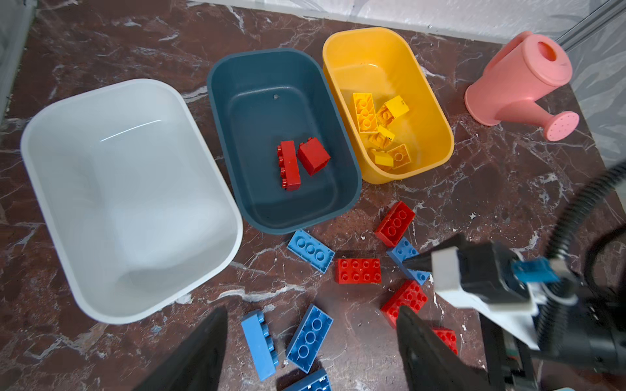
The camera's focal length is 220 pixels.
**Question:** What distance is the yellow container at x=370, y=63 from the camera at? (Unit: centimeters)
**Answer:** 42.4

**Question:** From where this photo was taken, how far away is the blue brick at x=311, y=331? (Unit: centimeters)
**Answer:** 27.6

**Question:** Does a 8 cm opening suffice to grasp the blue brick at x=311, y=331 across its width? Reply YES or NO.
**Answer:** YES.

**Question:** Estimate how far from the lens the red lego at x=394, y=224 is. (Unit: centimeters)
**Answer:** 34.3

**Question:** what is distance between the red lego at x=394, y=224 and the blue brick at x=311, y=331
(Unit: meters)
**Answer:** 0.188

